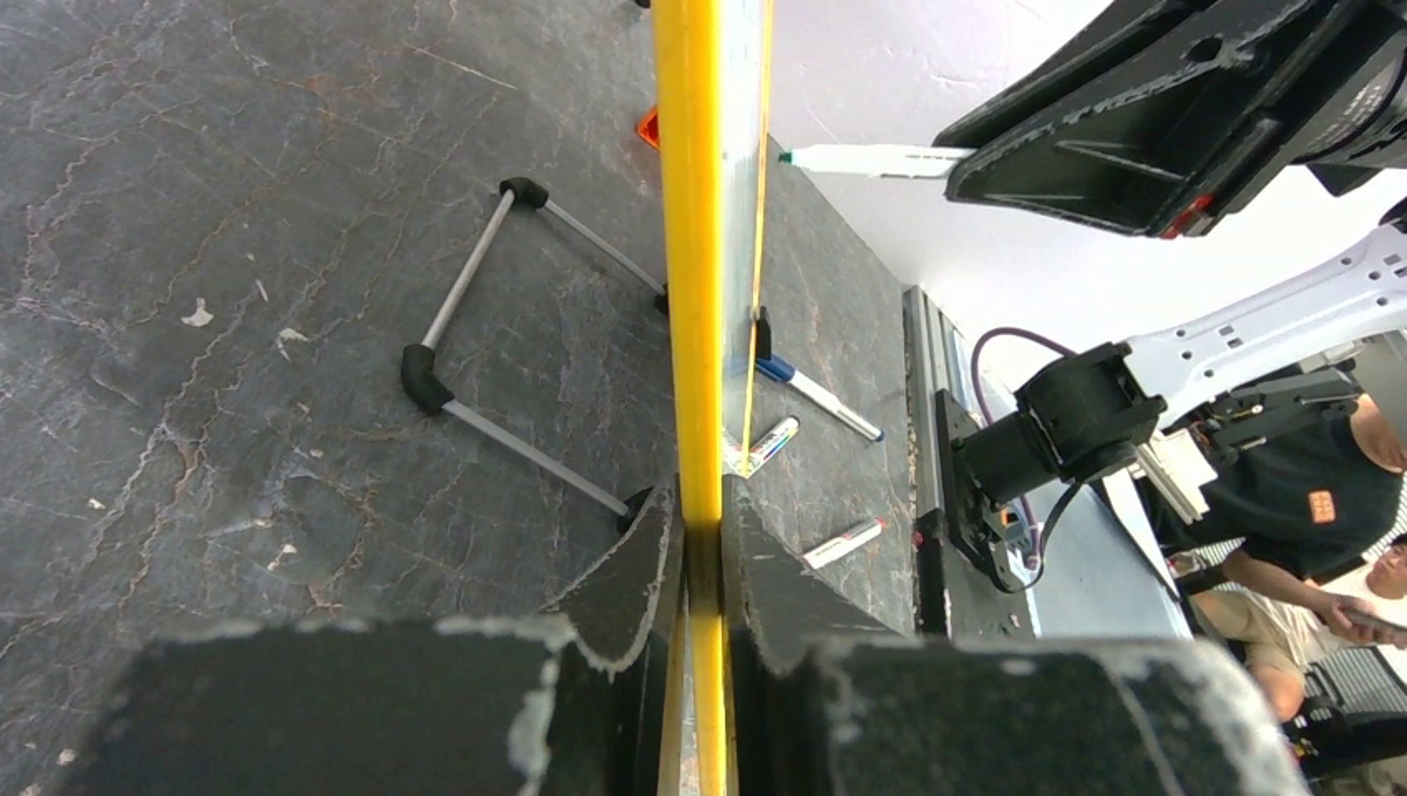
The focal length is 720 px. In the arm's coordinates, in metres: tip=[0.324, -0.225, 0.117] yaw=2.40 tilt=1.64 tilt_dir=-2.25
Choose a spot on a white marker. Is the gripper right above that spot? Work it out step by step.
White marker: pixel (896, 161)
Spot straight below the gripper: (457, 667)
Error right in the image ~ 0.046 m
Error up in the image ~ 0.139 m
Image right, in the arm's axes = (cos(yaw), sin(yaw)) = (cos(2.40), sin(2.40)) = (-0.737, 0.675)
Image up, in the arm's axes = (-sin(yaw), cos(yaw)) = (-0.675, -0.737)
Move = error right * image right + error up * image up = 0.046 * (-0.737, 0.675) + 0.139 * (-0.675, -0.737) = (-0.128, -0.071) m
New position = tip + move = (0.324, -0.225) + (-0.128, -0.071) = (0.196, -0.296) m
Distance to move = sqrt((-0.128)**2 + (-0.071)**2) = 0.146 m
Lined up (within 0.02 m)? 0.146 >= 0.02, so no
